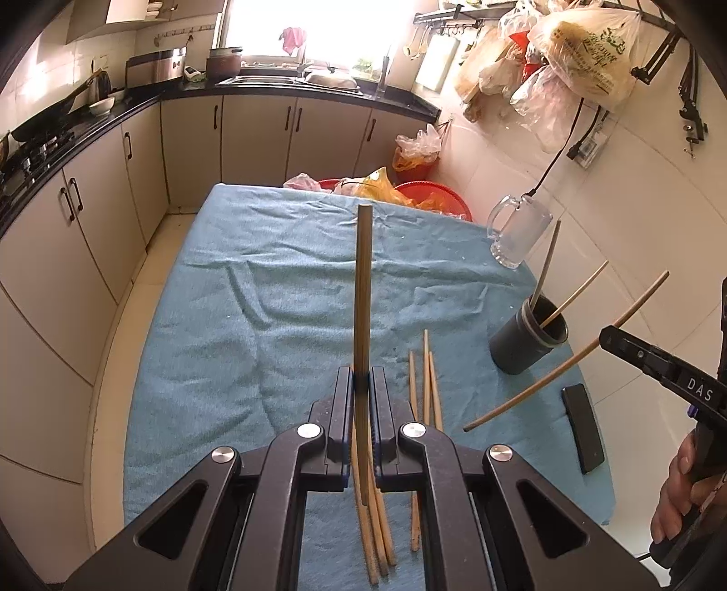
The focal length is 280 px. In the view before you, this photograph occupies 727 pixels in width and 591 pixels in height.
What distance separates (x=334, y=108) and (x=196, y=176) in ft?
2.685

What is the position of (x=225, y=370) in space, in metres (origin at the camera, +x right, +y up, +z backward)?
(-0.143, -0.071, -0.265)

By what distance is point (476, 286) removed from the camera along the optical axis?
18.34 inches

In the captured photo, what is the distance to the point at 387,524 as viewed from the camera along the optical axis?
0.207m

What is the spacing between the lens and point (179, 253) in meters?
0.337

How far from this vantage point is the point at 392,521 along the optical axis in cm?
21.0

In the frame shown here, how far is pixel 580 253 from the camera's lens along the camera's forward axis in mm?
525

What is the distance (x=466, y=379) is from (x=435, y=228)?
33.2cm

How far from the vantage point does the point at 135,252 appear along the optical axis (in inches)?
39.33

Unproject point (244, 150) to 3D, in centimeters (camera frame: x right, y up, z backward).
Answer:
(-59.3, 77.8, -117.8)

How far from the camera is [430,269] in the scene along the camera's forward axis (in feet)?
1.486

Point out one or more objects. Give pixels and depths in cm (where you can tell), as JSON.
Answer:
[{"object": "dark holder cup", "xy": [530, 339], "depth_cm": 31.1}, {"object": "cloth", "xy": [282, 296], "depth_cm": 34.6}, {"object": "wooden chopstick", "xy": [364, 291]}]

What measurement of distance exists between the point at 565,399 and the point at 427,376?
10.63 inches

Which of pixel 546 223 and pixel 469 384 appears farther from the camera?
pixel 546 223

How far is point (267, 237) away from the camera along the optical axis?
405 millimetres

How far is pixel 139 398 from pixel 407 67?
6.445ft

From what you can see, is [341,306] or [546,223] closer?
[341,306]

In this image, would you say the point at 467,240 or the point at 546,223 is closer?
the point at 546,223
